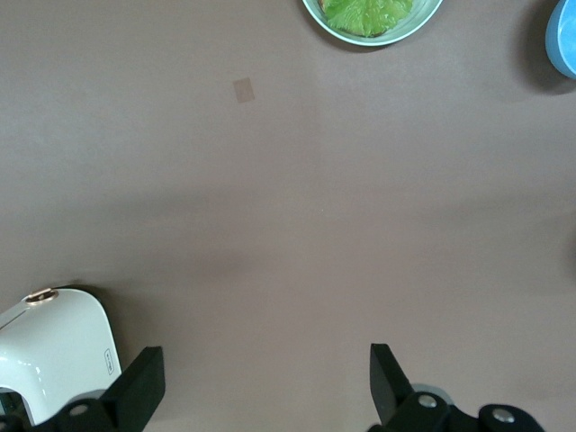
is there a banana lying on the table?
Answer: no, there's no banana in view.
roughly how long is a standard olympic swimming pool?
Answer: 50 metres
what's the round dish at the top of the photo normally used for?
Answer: it's normally used for holding or serving food.
Is the spot at (432,403) at a shallower depth than the spot at (73,22)? (yes/no)
Answer: Yes.
How far away does the pale-green plate at (423,20) sit from the point where this was shot? Report lengths in centimeters. Reply in plain English.
Answer: Roughly 43.8 cm from the viewpoint.
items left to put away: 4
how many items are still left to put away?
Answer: 4 items
Estimate depth: the spot at (472,192). Report lengths in centimeters. Reply in plain English.
Answer: I'd say 51.7 cm.
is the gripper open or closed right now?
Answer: it's open
